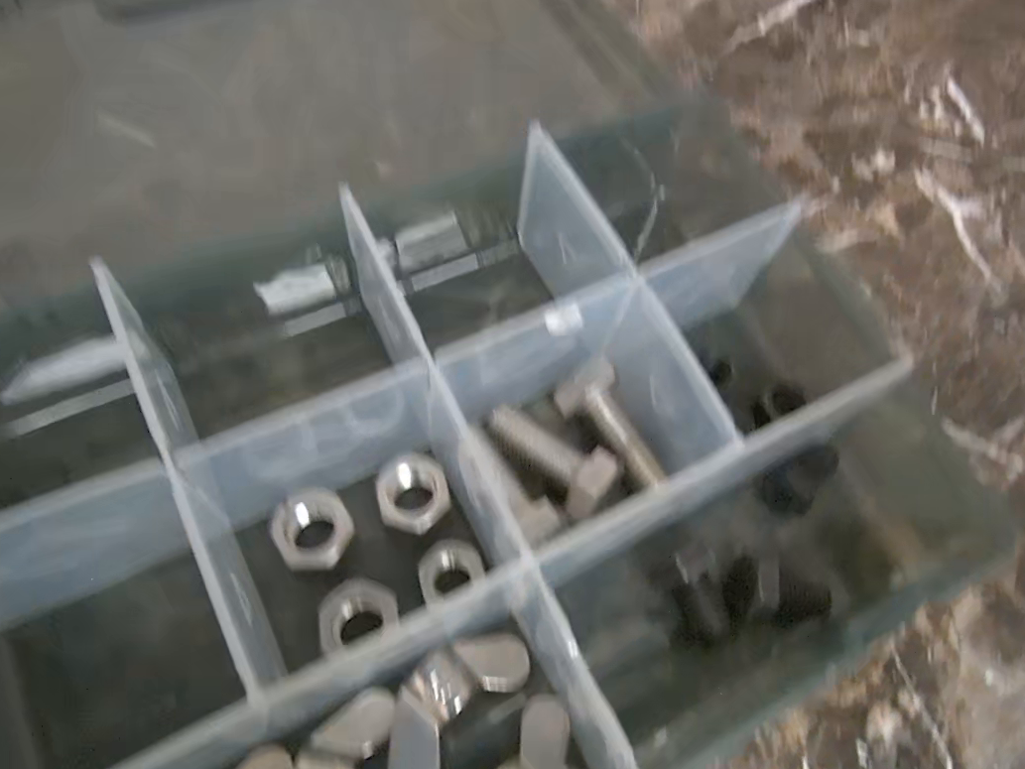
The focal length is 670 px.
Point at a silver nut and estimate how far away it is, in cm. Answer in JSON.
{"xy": [309, 525], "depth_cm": 22.9}
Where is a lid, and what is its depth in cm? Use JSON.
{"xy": [124, 91], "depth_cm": 28.1}
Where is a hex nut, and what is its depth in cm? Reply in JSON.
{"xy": [362, 599], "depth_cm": 21.5}
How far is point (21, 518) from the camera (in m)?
0.163
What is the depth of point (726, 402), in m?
0.272
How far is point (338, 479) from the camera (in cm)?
22.7
